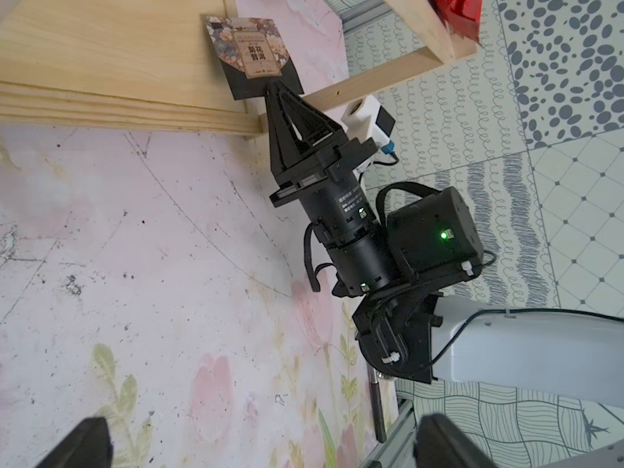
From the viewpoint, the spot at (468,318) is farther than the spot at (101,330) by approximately 10 cm.
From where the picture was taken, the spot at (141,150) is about 29 cm away.
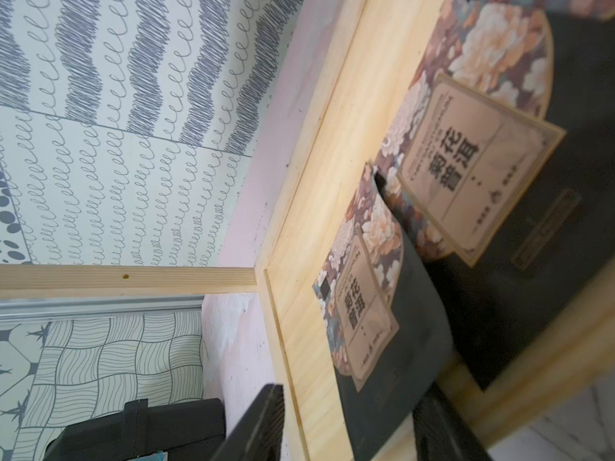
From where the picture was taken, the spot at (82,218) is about 49 cm away.
